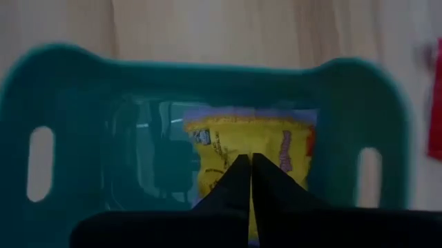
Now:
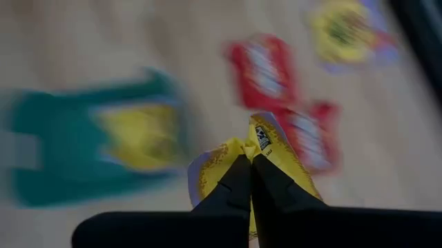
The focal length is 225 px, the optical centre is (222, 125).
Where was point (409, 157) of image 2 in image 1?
out of view
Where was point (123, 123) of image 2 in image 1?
[222, 138]
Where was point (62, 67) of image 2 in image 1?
[131, 13]
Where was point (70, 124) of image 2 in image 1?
[128, 117]
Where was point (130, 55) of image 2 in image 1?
[254, 17]
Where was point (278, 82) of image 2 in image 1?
out of view
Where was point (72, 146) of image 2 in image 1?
[125, 155]
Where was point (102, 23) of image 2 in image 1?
out of view
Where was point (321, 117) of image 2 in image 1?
out of view
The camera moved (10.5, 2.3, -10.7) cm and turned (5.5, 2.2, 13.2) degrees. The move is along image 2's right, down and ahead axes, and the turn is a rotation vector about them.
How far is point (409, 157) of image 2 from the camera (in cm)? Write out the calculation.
Match in image 1: out of view, so can't triangulate
Estimated depth: about 23.9 cm
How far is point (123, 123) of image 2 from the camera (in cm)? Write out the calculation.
Match in image 1: (222, 138)
Lens distortion: small
Without the rotation = (222, 138) rotated by (-5.5, -2.2, -13.2) degrees = (219, 160)
Shift in x = 219 - 123 = 96 px
Pixels from centre = 219 - 222 = -3 px
Depth = (focal length * move right - pixels from centre * move ahead) / shift = (225 * 10.5 - (-3) * (-10.7)) / 96 = (2362.5 - 32.1) / 96 = 2330.4 / 96 = 24.3 cm
